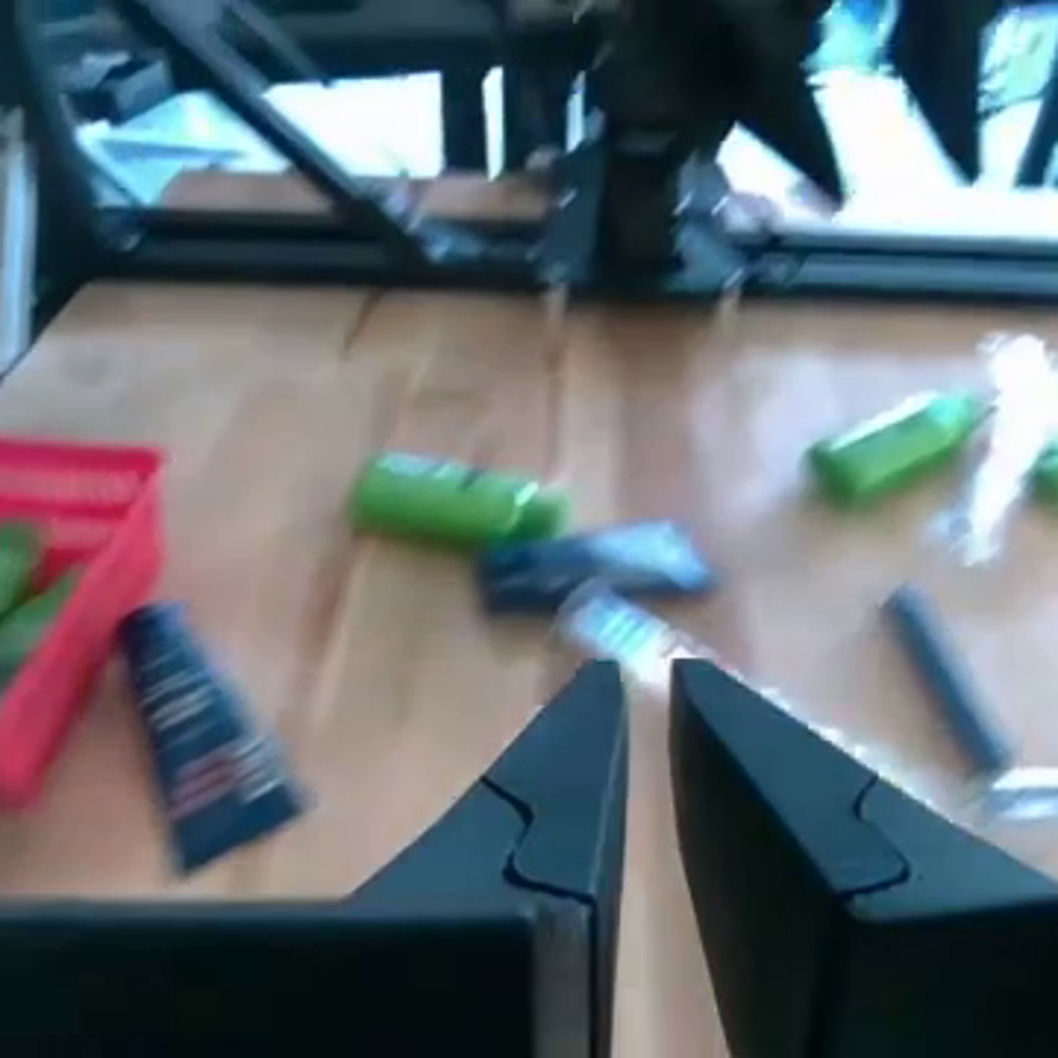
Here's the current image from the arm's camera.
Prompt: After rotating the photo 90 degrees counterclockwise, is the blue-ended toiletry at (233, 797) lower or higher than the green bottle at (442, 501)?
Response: Lower

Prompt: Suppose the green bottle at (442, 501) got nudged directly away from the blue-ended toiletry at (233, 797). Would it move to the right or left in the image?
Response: Right

